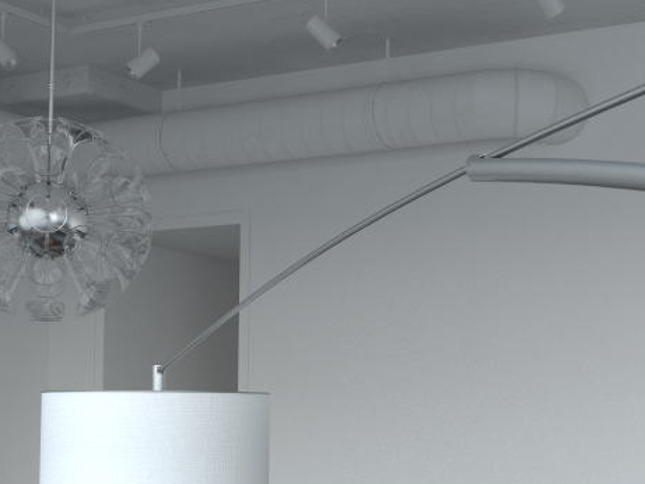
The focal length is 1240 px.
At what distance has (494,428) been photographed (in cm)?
579

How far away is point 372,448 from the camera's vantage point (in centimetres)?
614

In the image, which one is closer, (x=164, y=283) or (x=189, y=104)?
(x=189, y=104)

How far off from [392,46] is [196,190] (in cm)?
146

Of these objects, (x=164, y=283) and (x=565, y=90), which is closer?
(x=565, y=90)

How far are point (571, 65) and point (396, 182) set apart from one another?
1059 mm

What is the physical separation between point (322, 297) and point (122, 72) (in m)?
1.62

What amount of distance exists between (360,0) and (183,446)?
3.59m

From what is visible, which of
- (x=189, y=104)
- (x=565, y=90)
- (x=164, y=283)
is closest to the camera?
(x=565, y=90)

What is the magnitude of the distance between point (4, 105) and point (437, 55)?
2.43m

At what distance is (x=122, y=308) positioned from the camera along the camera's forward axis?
24.1 ft

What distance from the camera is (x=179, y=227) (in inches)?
276

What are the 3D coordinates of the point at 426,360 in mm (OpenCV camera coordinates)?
(505, 577, 6042)

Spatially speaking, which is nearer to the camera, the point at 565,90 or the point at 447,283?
the point at 565,90

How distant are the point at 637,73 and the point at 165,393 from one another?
3.92 metres

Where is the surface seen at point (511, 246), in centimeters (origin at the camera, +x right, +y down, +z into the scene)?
(90, 2, 586)

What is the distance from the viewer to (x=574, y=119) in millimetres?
1216

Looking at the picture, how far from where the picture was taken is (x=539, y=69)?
589 cm

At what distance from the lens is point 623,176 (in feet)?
3.69

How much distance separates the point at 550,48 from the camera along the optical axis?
587 cm

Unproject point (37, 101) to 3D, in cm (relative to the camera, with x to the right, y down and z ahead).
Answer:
(-150, -74, 694)

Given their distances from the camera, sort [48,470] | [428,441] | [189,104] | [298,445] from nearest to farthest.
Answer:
[48,470], [428,441], [298,445], [189,104]

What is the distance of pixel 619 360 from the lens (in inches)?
216
